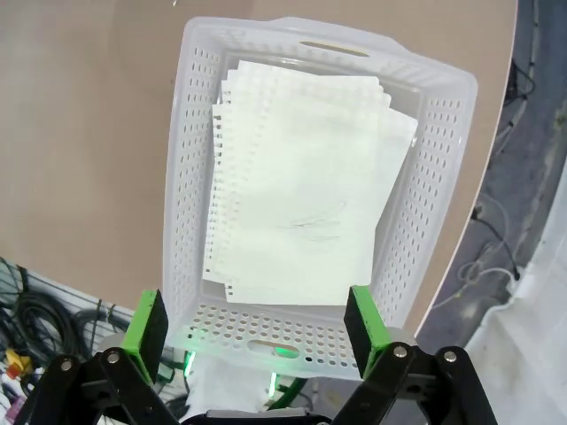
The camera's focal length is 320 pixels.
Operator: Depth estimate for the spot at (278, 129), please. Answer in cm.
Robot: approximately 28.4 cm
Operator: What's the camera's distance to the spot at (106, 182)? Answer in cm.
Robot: approximately 31.3 cm
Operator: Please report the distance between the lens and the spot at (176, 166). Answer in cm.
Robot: approximately 22.8 cm
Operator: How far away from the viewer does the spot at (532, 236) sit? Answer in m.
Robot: approximately 1.172 m
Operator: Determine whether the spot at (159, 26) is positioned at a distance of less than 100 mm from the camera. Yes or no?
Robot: no
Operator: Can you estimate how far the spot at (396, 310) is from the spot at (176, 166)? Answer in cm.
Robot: approximately 22.0 cm
